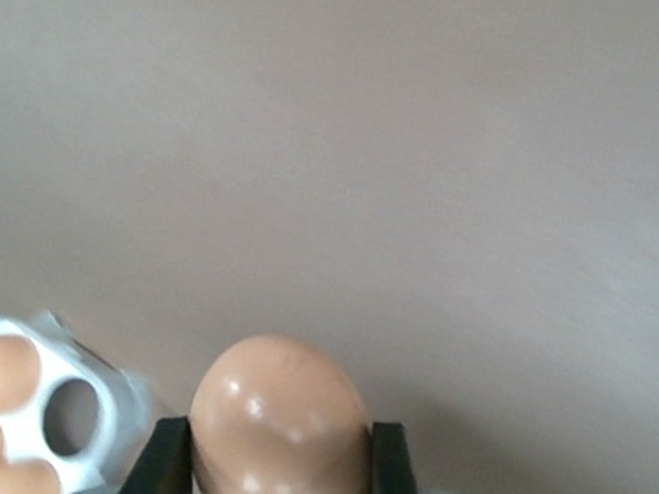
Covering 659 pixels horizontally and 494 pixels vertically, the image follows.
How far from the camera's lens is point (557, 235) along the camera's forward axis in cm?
30.5

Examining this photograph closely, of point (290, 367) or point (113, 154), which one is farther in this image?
point (113, 154)

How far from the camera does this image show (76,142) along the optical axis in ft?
1.336

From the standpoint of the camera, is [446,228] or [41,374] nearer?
[446,228]

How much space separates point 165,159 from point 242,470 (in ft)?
0.869

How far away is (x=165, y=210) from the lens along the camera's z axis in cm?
37.8

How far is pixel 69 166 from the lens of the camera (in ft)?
1.332

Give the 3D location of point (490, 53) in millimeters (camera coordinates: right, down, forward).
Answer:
(78, -94, 328)

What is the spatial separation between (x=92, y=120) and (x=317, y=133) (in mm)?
146

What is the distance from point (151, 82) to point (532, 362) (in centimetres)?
26.1

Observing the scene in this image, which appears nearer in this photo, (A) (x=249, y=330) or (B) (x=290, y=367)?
(B) (x=290, y=367)

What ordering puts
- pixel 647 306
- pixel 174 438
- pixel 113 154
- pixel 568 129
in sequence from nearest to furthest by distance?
1. pixel 174 438
2. pixel 647 306
3. pixel 568 129
4. pixel 113 154

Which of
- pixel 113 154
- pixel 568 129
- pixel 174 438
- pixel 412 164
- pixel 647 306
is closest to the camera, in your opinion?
pixel 174 438

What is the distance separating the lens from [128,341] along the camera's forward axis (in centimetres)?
37.4

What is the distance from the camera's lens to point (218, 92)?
37.8 cm

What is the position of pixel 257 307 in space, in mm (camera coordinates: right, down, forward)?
(-37, 31, 351)

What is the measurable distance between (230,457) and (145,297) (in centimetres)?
23.8

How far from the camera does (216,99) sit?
37.8 cm

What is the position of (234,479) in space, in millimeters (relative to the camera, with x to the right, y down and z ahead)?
(-21, 50, 149)

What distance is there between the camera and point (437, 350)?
12.45 inches

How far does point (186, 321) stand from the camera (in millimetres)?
363

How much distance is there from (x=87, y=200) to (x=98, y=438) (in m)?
0.137

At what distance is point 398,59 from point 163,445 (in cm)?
25.0
